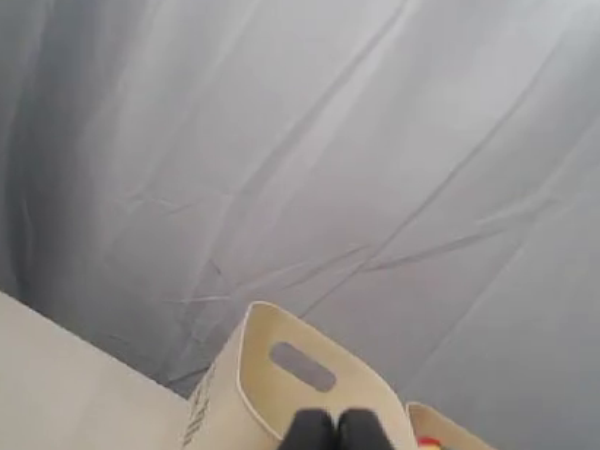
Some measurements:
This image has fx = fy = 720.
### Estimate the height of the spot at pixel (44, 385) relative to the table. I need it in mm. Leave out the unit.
0

